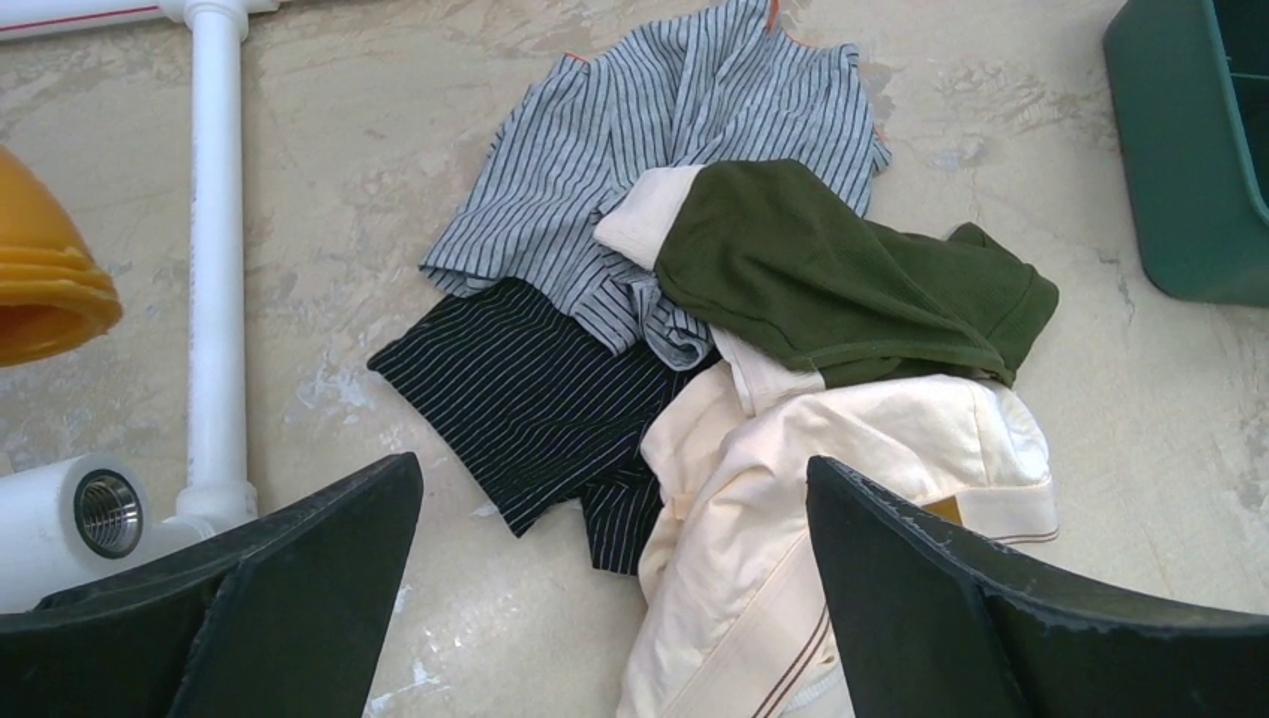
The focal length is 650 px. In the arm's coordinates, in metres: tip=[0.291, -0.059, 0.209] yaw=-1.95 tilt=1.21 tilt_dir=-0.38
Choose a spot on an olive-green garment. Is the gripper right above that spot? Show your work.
Olive-green garment: at (870, 302)
Where the gripper would land: (622, 542)
Gap right in the picture ≈ 0.116 m
Gap up in the picture ≈ 0.104 m
Picture right, in the arm's axes = (cos(yaw), sin(yaw)) = (cos(-1.95), sin(-1.95)) = (-0.370, -0.929)
Picture up, in the arm's axes = (-sin(yaw), cos(yaw)) = (0.929, -0.370)
Move = gap right × picture right + gap up × picture up = 0.116 × (-0.370, -0.929) + 0.104 × (0.929, -0.370) = (0.054, -0.146) m
Goal = tip + move = (0.291, -0.059) + (0.054, -0.146) = (0.345, -0.205) m
Distance to move = √(0.054² + (-0.146)²) = 0.156 m
Lined up (within 0.02 m)? 0.156 ≥ 0.02, so no
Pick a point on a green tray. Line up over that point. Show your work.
Green tray: at (1187, 45)
Where the gripper would land: (622, 542)
Gap right in the picture ≈ 0.320 m
Gap up in the picture ≈ 0.271 m
Picture right, in the arm's axes = (cos(yaw), sin(yaw)) = (cos(-1.95), sin(-1.95)) = (-0.370, -0.929)
Picture up, in the arm's axes = (-sin(yaw), cos(yaw)) = (0.929, -0.370)
Move = gap right × picture right + gap up × picture up = 0.320 × (-0.370, -0.929) + 0.271 × (0.929, -0.370) = (0.133, -0.398) m
Goal = tip + move = (0.291, -0.059) + (0.133, -0.398) = (0.424, -0.457) m
Distance to move = √(0.133² + (-0.398)²) = 0.420 m
Lined up before moving (within 0.02 m)? 0.420 ≥ 0.02, so no
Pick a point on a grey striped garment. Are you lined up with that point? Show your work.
Grey striped garment: at (707, 90)
Where the gripper would land: (622, 542)
Gap right in the picture ≈ 0.048 m
Gap up in the picture ≈ 0.266 m
Picture right, in the arm's axes = (cos(yaw), sin(yaw)) = (cos(-1.95), sin(-1.95)) = (-0.370, -0.929)
Picture up, in the arm's axes = (-sin(yaw), cos(yaw)) = (0.929, -0.370)
Move = gap right × picture right + gap up × picture up = 0.048 × (-0.370, -0.929) + 0.266 × (0.929, -0.370) = (0.229, -0.143) m
Goal = tip + move = (0.291, -0.059) + (0.229, -0.143) = (0.520, -0.202) m
Distance to move = √(0.229² + (-0.143)²) = 0.270 m
Lined up (within 0.02 m)? 0.270 ≥ 0.02, so no
